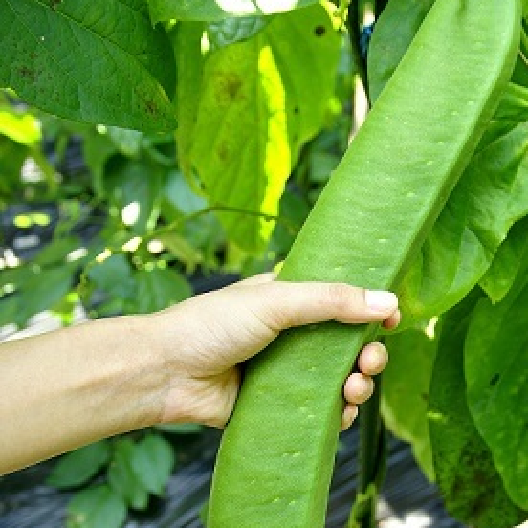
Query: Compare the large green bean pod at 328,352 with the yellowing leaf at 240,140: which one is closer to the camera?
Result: the large green bean pod
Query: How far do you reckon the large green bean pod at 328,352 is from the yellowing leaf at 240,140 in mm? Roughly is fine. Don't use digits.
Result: two hundred fifty-three millimetres
